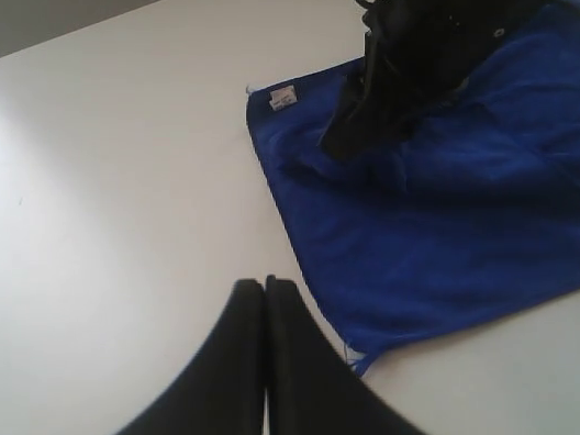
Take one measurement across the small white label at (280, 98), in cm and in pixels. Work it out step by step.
Actual size ≈ 2.7 cm
Opposite edges: (269, 102), (295, 93)
Apparent size = sqrt((295 - 269)^2 + (102 - 93)^2) = 28 px
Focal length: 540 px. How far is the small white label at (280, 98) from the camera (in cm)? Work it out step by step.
Distance = focal length * actual size / apparent size = 540 * 2.7 / 28 = 52.1 cm
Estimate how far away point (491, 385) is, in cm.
31.8
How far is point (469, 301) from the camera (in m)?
0.351
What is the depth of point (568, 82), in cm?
43.8
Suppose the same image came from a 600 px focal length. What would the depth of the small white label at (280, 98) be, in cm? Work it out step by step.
Distance = focal length * actual size / apparent size = 600 * 2.7 / 28 = 57.9 cm
